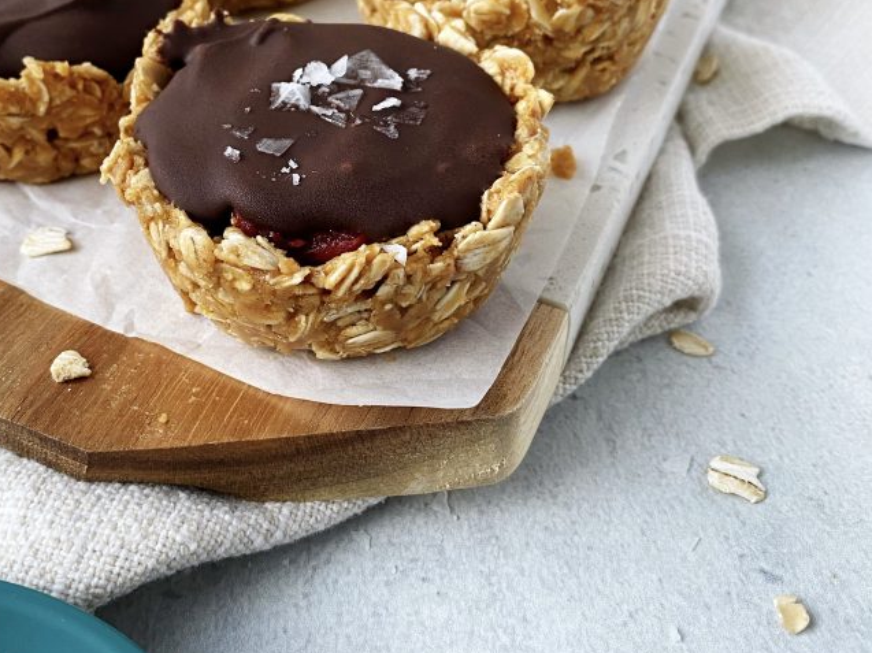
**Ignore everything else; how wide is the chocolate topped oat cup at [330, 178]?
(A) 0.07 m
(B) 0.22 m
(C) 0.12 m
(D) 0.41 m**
(A) 0.07 m

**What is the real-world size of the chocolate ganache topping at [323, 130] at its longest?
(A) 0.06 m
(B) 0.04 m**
(A) 0.06 m

